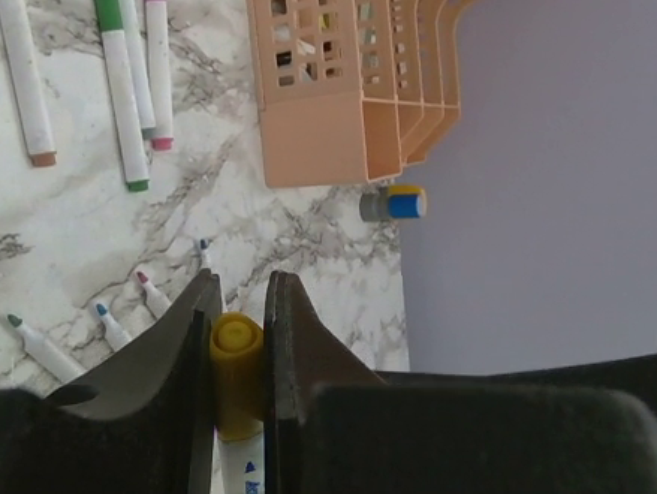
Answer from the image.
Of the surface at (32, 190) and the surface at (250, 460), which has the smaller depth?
That's the surface at (250, 460).
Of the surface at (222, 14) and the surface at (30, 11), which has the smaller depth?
That's the surface at (30, 11).
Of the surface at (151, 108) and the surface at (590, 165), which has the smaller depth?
That's the surface at (151, 108).
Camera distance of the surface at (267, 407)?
I'd estimate 11.6 cm.
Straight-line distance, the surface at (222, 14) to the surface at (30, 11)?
Somewhere around 17.4 cm.
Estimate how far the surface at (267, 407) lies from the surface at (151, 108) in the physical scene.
The distance is about 26.5 cm.
